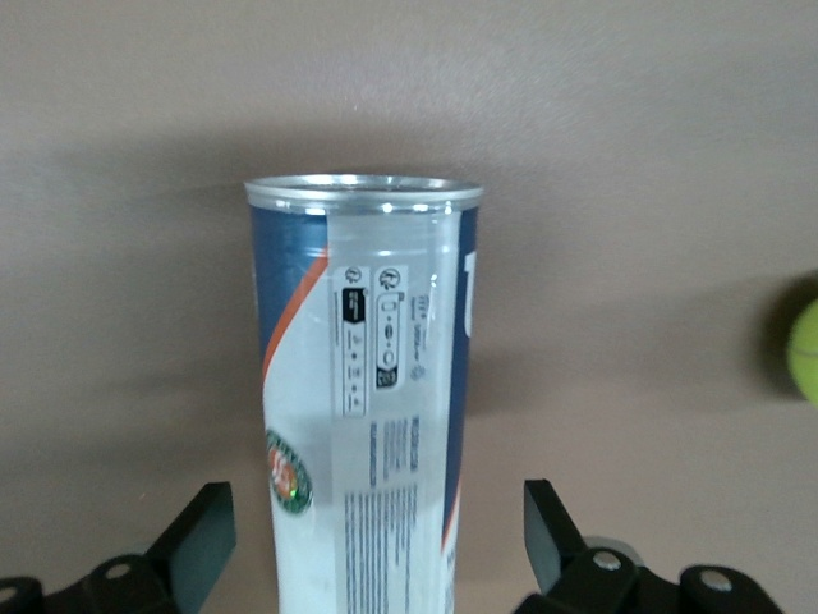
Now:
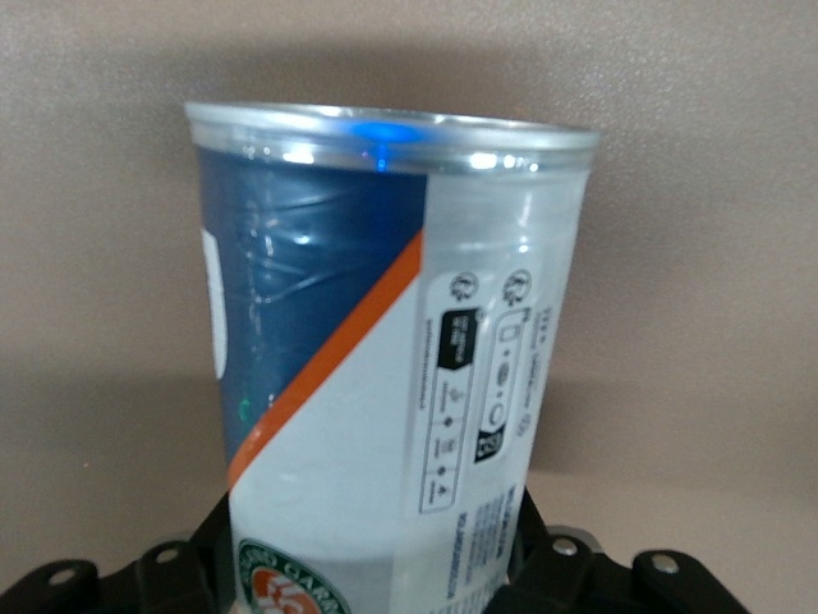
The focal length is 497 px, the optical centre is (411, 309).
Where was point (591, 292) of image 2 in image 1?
[489, 287]
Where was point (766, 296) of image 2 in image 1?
[602, 268]
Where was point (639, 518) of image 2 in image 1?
[566, 445]
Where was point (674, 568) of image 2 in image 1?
on the gripper
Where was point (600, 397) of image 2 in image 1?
[514, 359]
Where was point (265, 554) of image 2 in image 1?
moved
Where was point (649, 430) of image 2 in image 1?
[554, 376]
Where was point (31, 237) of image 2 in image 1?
[89, 321]
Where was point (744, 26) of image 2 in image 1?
[538, 109]
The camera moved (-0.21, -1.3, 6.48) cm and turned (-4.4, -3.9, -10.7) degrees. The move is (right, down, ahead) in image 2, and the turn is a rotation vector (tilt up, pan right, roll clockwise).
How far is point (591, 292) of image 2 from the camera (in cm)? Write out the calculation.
In image 1: (489, 287)
Lens distortion: small
Without the rotation = (489, 287) rotated by (4.4, 3.9, 10.7) degrees = (531, 267)
Parallax in x = 531 - 591 = -60 px
Pixels from centre = 531 - 411 = 120 px
Depth = (focal length × move right - pixels from centre × move ahead) / parallax = (497 × (-0.21) - 120 × 6.48) / (-60) = (-104.37 - 777.6) / (-60) = -881.97 / (-60) = 14.7 cm
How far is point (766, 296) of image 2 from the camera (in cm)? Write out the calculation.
In image 1: (602, 268)
Lens distortion: small
Without the rotation = (602, 268) rotated by (4.4, 3.9, 10.7) degrees = (651, 269)
Parallax in x = 651 - 766 = -115 px
Pixels from centre = 651 - 411 = 240 px
Depth = (focal length × move right - pixels from centre × move ahead) / parallax = (497 × (-0.21) - 240 × 6.48) / (-115) = (-104.37 - 1555.2) / (-115) = -1659.57 / (-115) = 14.4 cm
